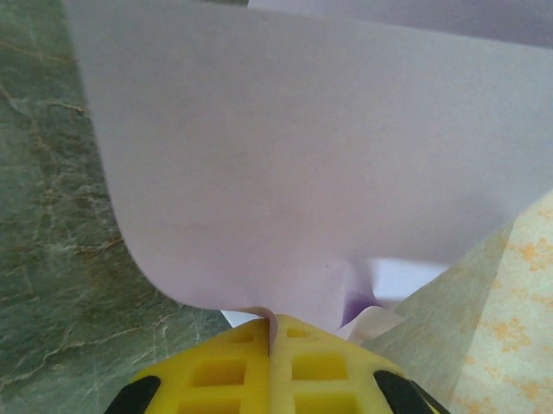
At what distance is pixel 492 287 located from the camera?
0.598 metres

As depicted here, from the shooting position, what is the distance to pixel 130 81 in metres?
0.075

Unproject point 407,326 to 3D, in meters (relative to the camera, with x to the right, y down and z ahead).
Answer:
(0.106, 0.094, 0.266)

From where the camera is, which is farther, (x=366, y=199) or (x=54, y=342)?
(x=366, y=199)

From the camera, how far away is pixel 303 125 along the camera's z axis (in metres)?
0.104

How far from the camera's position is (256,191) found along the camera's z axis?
0.324 feet

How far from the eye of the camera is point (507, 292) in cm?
58.2

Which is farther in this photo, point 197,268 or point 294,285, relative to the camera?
point 294,285

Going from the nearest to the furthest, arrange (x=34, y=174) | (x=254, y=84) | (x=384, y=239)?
(x=34, y=174) → (x=254, y=84) → (x=384, y=239)

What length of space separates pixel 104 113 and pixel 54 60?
0.042 ft

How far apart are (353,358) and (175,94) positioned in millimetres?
70

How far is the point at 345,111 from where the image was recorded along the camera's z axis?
0.113m

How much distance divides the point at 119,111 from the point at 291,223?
0.059m

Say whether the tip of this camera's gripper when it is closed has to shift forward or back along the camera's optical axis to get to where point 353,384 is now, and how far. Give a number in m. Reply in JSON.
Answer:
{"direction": "back", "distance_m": 0.035}

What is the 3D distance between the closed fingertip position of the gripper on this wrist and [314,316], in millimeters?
36

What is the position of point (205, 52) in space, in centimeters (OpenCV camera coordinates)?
(-1.6, -3.7, 8.1)

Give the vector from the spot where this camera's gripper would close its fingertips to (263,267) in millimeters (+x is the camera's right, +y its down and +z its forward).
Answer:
(-4, -16, 14)

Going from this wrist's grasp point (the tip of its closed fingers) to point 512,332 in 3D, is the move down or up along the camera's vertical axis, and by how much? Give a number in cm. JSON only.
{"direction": "down", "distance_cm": 17.4}

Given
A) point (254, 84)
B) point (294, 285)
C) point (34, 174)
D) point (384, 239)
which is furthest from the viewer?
point (384, 239)

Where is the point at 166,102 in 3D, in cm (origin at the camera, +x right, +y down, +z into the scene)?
(-2.5, -2.5, 7.9)

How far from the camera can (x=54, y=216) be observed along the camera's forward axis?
73mm

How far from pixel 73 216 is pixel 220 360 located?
45 millimetres

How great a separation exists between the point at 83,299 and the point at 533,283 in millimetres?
691

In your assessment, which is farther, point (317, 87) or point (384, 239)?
point (384, 239)

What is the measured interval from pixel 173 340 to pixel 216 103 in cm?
7.2

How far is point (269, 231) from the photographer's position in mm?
105

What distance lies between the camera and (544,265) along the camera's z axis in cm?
56.1
